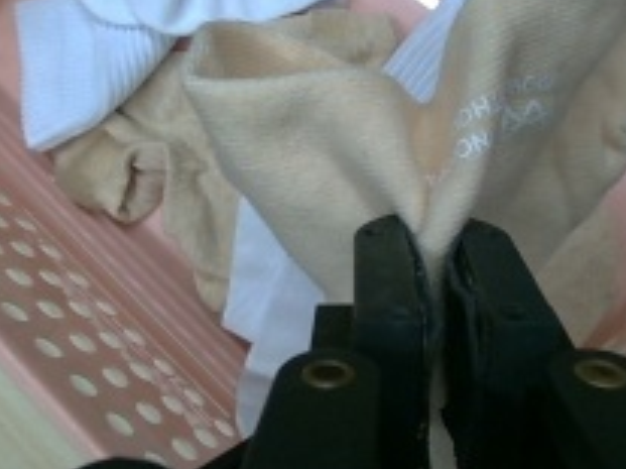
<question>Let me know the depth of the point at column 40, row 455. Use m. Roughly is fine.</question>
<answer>0.26 m</answer>
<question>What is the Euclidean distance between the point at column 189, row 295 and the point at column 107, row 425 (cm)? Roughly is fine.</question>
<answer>8 cm</answer>
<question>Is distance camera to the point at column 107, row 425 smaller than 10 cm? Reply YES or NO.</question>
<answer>NO</answer>
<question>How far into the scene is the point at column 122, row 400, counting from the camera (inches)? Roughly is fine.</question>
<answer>8 in</answer>
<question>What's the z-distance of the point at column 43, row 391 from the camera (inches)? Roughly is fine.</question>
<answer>7 in</answer>
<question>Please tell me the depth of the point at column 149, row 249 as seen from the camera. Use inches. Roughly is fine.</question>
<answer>10 in</answer>
